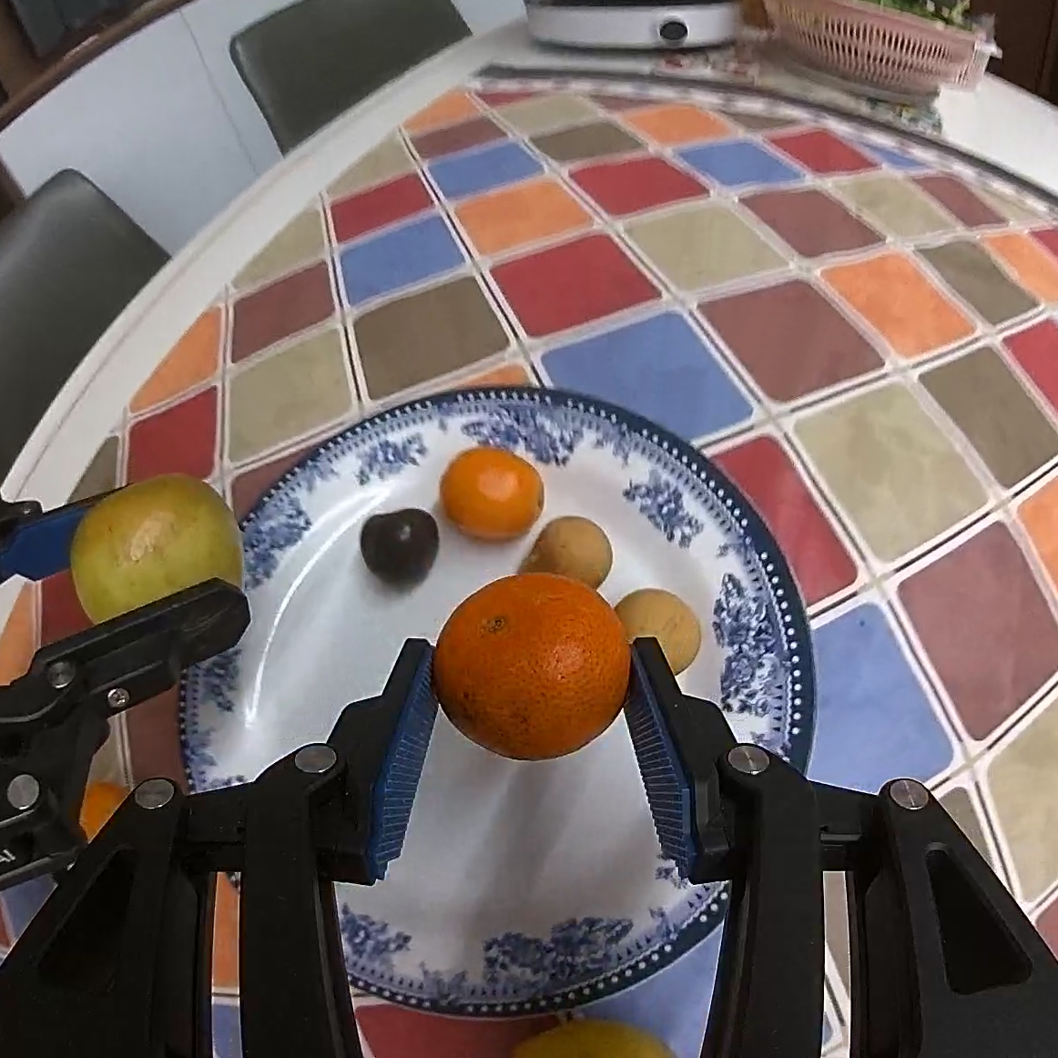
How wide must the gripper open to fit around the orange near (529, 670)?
3.9 cm
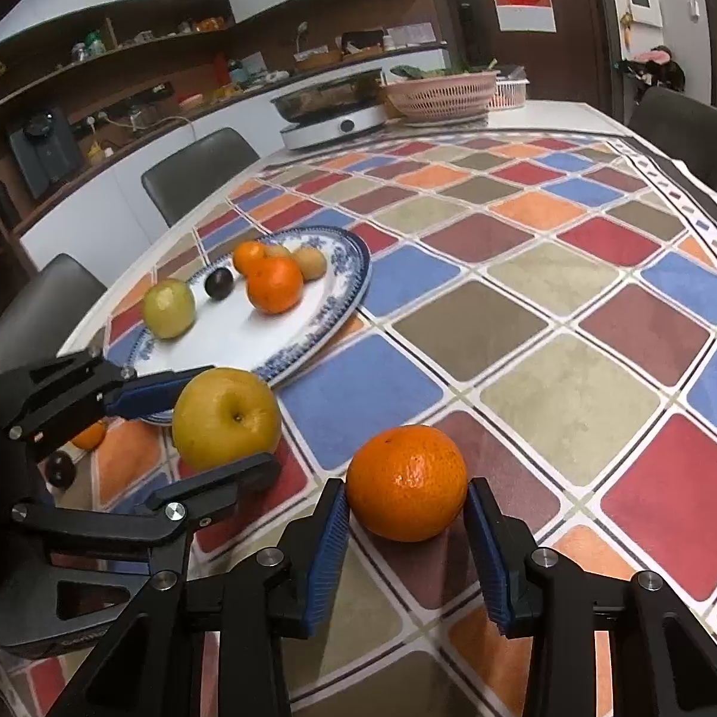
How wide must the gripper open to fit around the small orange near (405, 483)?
3.9 cm
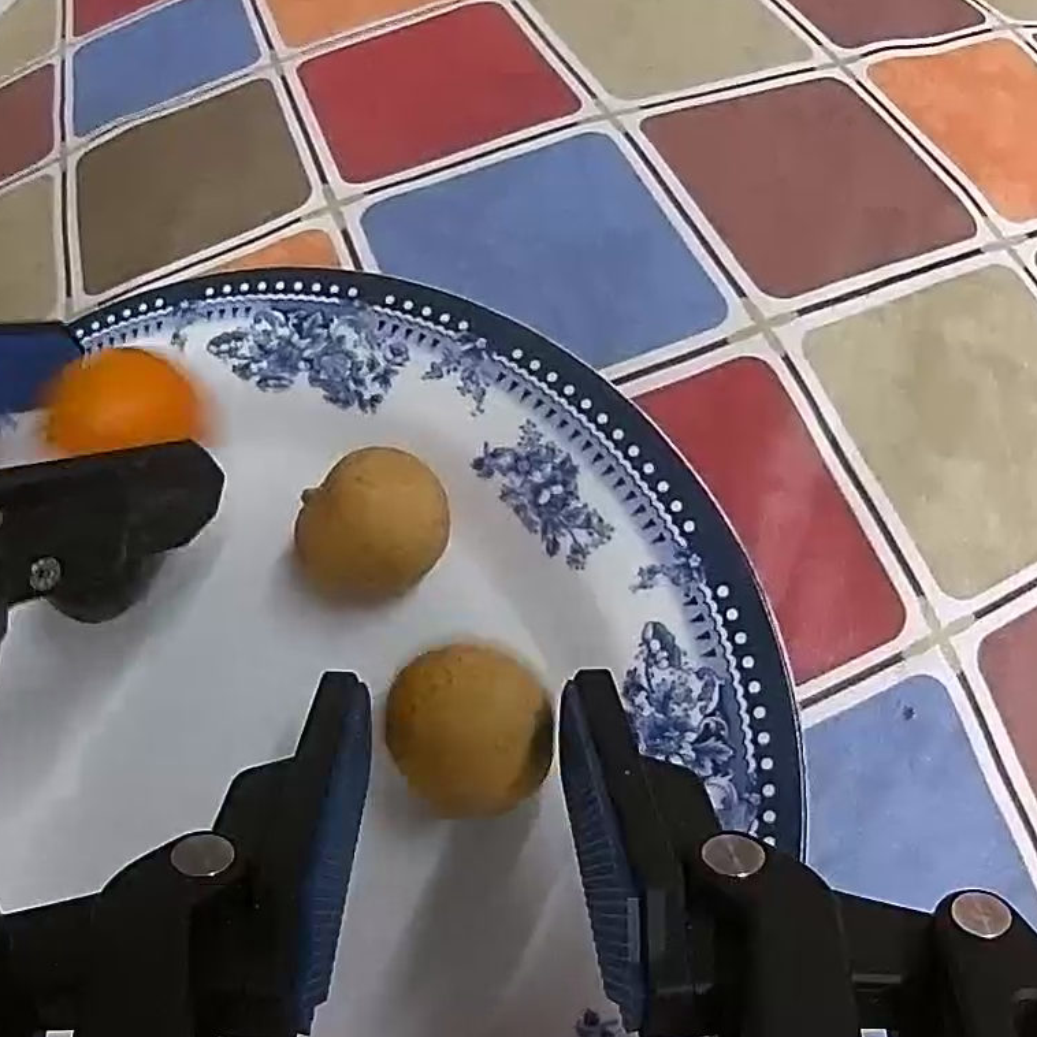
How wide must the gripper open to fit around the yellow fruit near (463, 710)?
2.3 cm
